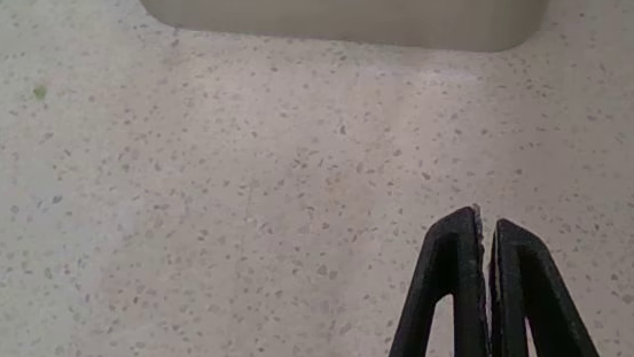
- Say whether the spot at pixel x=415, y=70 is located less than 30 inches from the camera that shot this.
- yes
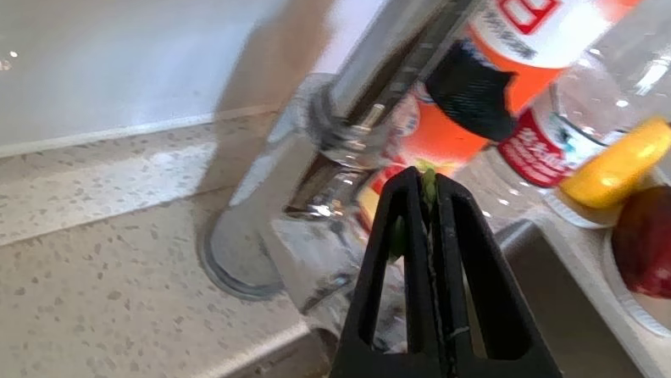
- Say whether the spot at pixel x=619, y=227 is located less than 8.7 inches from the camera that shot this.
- no
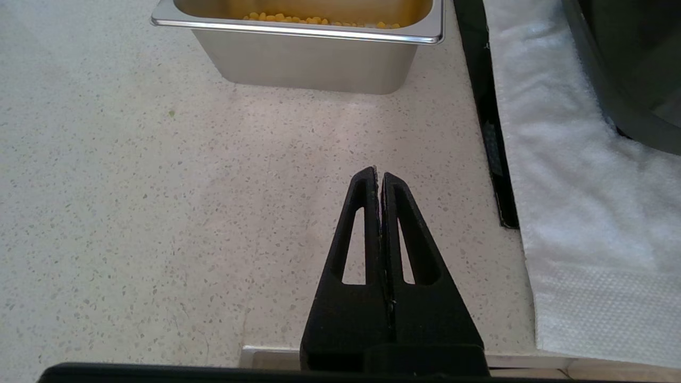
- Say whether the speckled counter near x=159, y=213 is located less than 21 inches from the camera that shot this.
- yes
